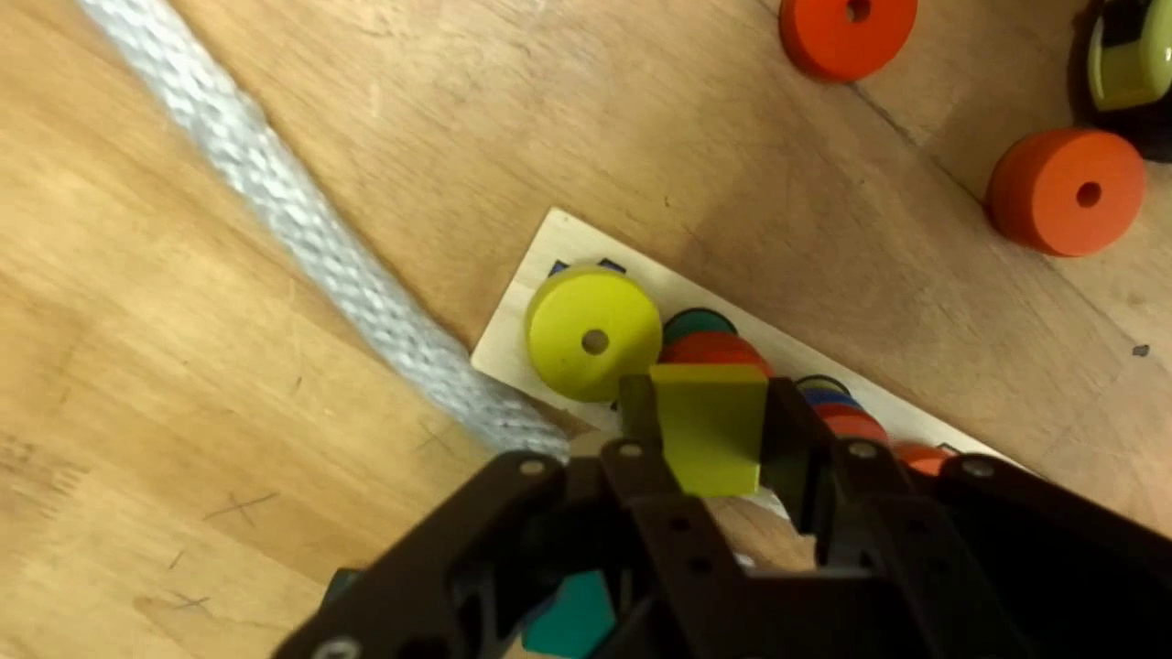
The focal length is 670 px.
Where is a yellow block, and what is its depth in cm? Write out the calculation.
Pixel: (710, 432)
Endpoints: (709, 363), (709, 496)
Span in the image = 496 - 363 = 133 px
True span ~ 3.4 cm
Distance from the camera = focal length * true span / span in the image = 670 * 3.4 / 133 = 17.1 cm
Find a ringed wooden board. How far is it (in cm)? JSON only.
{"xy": [503, 344], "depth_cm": 19.7}
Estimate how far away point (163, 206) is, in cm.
18.8
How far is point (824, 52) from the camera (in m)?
0.182
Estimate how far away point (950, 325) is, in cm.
21.7
